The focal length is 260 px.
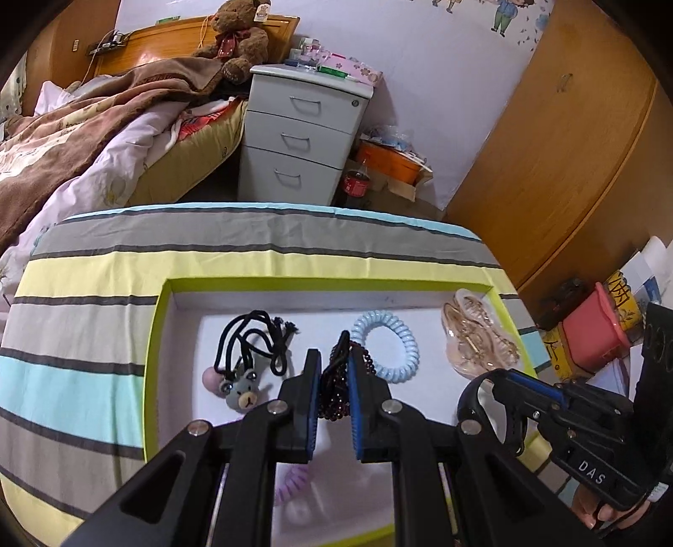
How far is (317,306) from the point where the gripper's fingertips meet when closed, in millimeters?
56

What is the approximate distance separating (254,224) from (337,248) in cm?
8.0

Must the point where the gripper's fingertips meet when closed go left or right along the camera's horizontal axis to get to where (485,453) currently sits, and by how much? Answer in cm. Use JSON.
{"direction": "right", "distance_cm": 4.3}

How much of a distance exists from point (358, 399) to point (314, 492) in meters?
0.080

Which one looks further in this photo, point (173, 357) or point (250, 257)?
point (250, 257)

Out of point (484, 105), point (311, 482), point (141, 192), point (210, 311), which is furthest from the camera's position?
point (484, 105)

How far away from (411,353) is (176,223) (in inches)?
8.95

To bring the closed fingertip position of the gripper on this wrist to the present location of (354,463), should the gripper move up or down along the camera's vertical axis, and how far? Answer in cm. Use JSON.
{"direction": "down", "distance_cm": 6.7}

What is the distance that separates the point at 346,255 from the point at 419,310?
0.270 feet

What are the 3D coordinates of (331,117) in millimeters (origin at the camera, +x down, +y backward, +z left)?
(-550, -697, 5)

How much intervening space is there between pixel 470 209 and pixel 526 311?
0.955 meters

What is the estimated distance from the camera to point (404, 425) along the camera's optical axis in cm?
6.9

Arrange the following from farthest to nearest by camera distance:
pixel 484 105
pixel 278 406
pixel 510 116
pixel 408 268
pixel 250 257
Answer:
pixel 484 105 → pixel 510 116 → pixel 408 268 → pixel 250 257 → pixel 278 406

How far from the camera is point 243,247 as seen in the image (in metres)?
0.203

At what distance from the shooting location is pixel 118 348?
0.122 metres

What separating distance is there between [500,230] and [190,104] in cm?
115.1

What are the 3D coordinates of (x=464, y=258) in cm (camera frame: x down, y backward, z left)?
(-3.9, -29.7, -16.7)

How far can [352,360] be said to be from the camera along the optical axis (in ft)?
0.362

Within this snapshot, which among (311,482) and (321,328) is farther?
(321,328)

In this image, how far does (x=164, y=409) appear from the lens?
0.340 feet

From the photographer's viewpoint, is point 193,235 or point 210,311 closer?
point 210,311

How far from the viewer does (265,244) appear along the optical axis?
0.212m

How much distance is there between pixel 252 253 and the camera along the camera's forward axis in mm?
202

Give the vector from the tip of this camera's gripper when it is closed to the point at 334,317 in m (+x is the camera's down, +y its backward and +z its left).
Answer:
(-0.015, -0.055, -0.001)

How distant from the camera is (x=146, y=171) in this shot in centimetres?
43.6

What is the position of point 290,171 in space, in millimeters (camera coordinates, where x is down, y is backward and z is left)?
(-432, -867, 155)

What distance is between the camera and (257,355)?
15.1 centimetres
